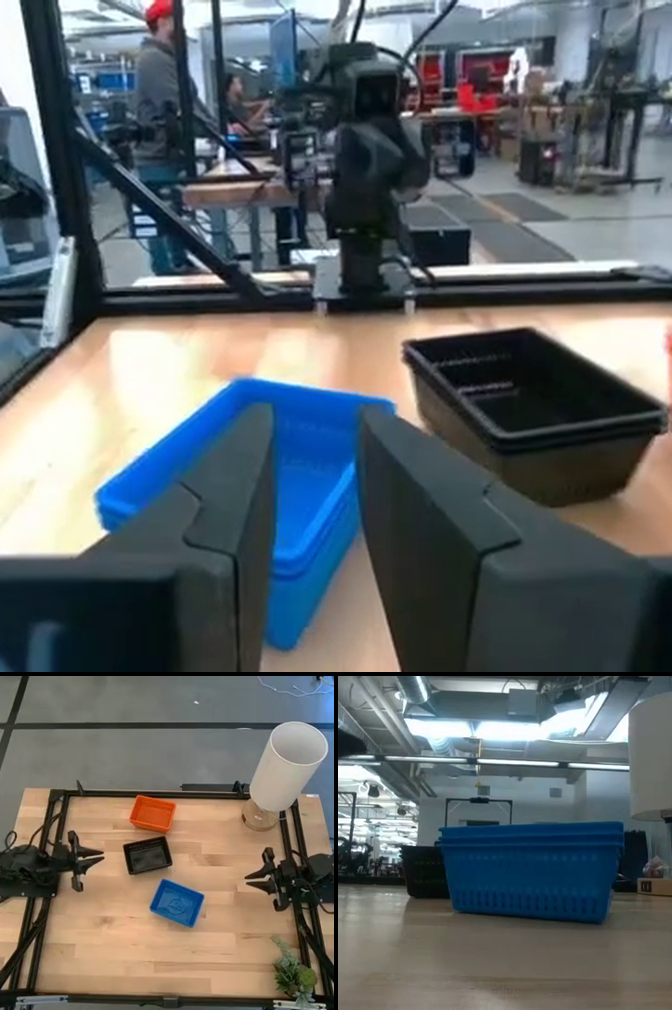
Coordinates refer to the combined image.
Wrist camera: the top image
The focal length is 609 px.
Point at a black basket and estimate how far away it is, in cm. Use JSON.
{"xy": [532, 404], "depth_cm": 48.2}
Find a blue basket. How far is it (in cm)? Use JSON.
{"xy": [310, 463], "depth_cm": 42.0}
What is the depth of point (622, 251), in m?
3.50
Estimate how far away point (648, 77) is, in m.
4.62
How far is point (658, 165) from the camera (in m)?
4.84
